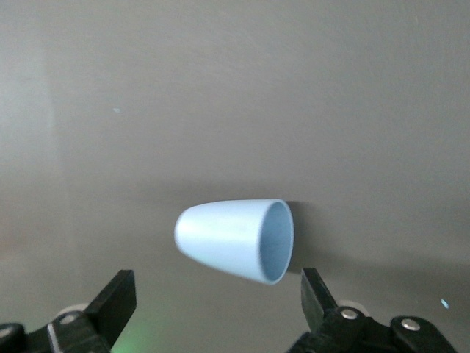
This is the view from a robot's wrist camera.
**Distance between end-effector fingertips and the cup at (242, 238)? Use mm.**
84 millimeters

